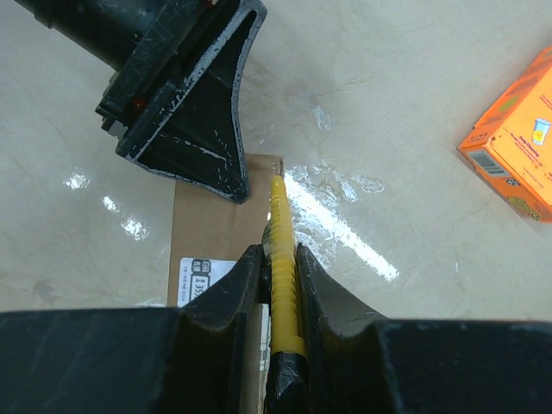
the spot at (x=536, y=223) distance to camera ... 33.0 centimeters
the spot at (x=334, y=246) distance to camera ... 31.4 centimeters
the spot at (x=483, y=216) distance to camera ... 32.5 centimeters
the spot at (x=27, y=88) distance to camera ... 28.6 centimeters
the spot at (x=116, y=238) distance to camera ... 29.7 centimeters
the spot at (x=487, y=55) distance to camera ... 31.9 centimeters
